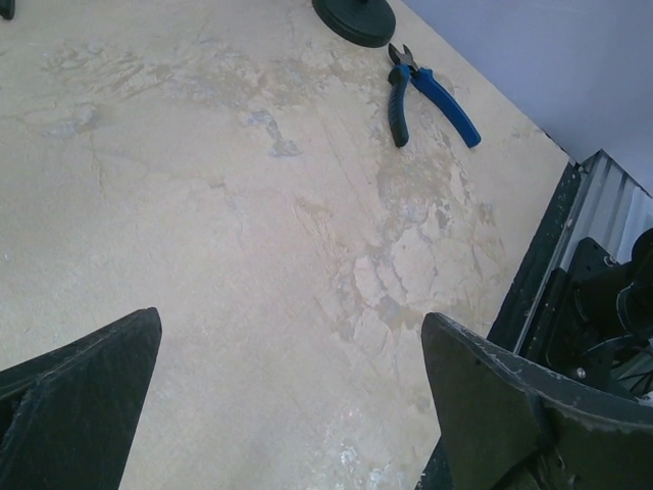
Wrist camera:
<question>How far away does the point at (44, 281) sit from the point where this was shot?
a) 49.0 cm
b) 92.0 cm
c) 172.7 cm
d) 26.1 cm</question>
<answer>d</answer>
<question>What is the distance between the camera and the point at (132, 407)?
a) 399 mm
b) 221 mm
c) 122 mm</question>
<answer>c</answer>
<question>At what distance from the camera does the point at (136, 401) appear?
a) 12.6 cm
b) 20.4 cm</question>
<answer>a</answer>
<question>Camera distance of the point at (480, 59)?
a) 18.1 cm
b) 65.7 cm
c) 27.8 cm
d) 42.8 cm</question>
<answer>b</answer>
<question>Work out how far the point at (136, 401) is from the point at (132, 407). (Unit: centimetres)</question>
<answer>0.3 cm.</answer>
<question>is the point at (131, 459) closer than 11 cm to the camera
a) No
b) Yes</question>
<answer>a</answer>
